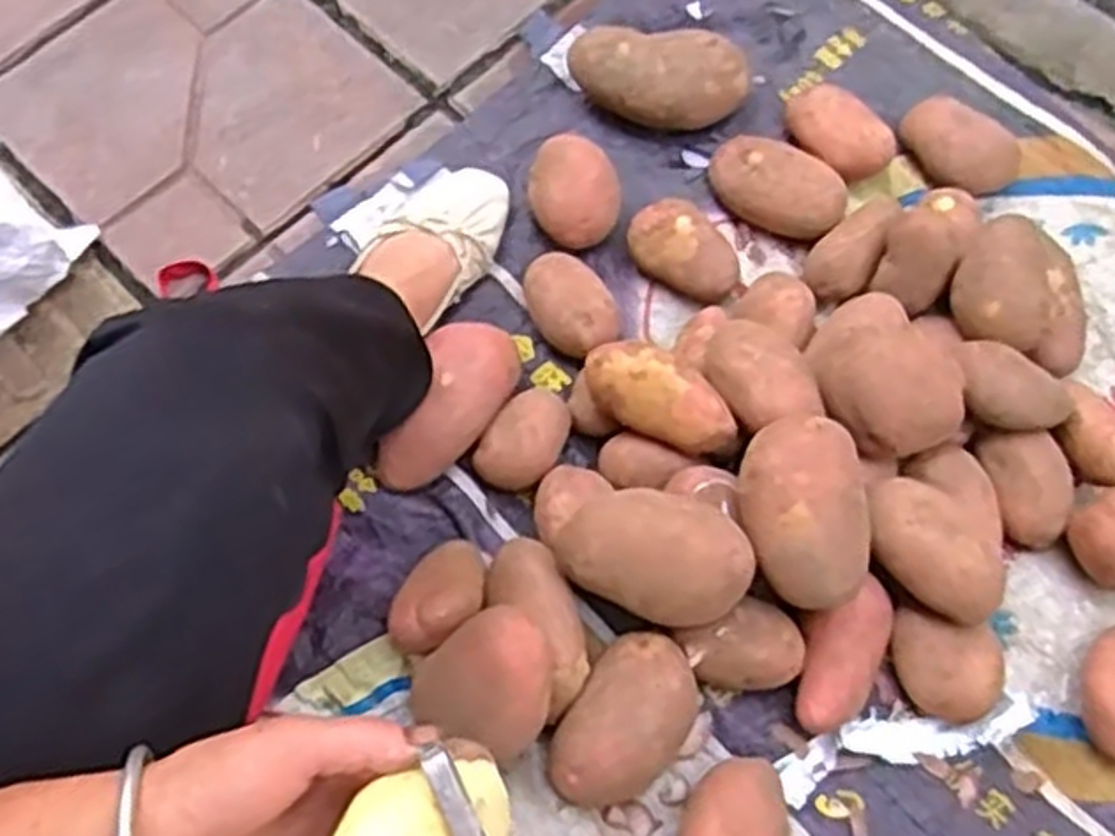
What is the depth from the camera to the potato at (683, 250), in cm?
89.9
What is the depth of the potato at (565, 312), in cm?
88.4
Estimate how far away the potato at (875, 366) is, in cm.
79.0
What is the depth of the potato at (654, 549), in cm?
75.2
